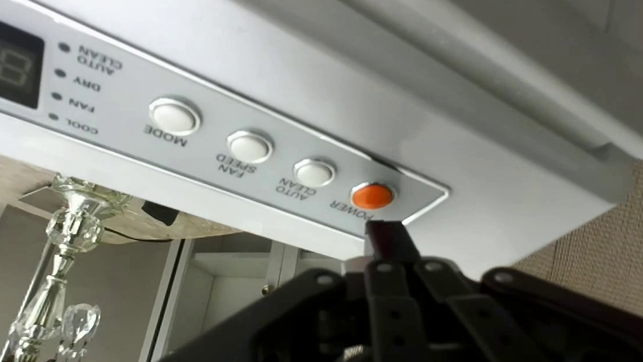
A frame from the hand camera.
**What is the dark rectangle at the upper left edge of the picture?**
It is a small digital display.

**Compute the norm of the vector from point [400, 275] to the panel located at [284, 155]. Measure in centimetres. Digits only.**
6

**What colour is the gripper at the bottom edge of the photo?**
Black

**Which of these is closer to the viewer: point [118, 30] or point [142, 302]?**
point [118, 30]

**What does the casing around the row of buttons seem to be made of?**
It seems to be made of plastic.

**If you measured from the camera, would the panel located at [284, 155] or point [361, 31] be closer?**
point [361, 31]

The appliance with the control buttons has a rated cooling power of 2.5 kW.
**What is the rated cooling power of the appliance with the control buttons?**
Its rated cooling power is 2.5 kW.

